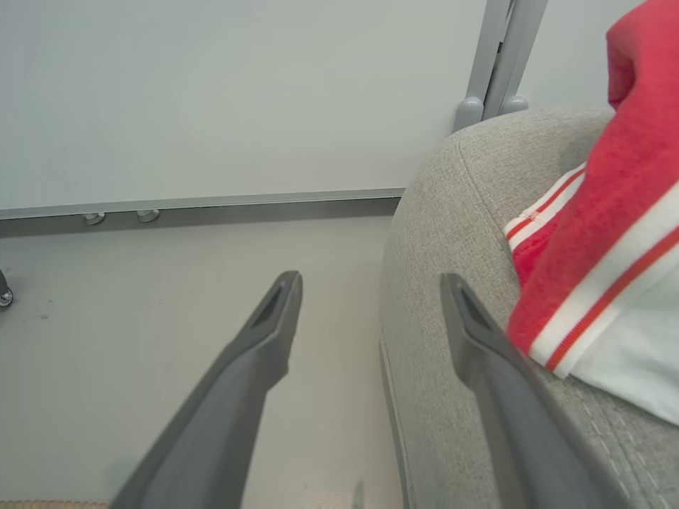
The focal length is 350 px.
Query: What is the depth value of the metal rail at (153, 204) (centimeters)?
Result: 59.6 cm
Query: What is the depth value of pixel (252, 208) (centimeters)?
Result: 69.1 cm
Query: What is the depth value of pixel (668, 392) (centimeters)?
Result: 10.3 cm
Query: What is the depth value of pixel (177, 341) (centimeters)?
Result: 50.0 cm
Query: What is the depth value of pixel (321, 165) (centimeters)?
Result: 56.0 cm
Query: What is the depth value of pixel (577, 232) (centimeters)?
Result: 11.1 cm
